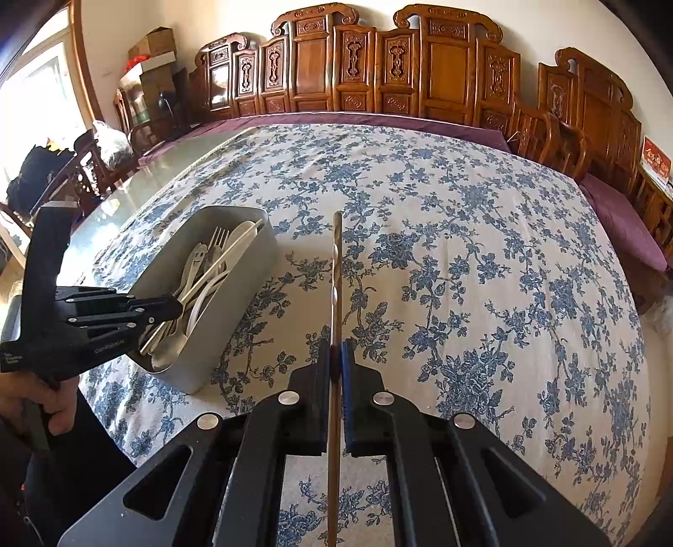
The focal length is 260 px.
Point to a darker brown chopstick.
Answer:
[337, 261]

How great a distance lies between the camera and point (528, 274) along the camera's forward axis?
25.4 cm

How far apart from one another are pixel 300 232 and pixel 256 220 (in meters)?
0.062

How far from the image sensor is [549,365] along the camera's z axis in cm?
18.2

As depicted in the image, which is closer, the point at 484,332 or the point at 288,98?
the point at 484,332

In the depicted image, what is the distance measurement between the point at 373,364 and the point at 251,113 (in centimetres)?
167.7

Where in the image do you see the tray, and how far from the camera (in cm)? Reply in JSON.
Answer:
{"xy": [236, 295], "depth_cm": 23.3}

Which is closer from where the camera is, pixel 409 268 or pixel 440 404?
pixel 440 404

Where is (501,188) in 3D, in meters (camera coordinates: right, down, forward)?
(0.302, -0.174, 0.377)

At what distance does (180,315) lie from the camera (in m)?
0.214

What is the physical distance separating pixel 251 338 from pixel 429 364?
16.5 cm

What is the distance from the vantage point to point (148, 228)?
393mm

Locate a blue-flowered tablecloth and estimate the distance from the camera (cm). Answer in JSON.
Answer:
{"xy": [463, 274], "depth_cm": 26.4}

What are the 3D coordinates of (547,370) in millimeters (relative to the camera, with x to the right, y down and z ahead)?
(208, 85, 180)

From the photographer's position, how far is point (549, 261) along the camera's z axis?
0.865 feet

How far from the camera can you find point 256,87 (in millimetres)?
1192

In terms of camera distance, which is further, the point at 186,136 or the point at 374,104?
the point at 186,136

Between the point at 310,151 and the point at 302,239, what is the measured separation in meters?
0.291

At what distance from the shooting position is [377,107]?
3.463ft

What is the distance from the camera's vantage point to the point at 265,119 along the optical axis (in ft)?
3.871
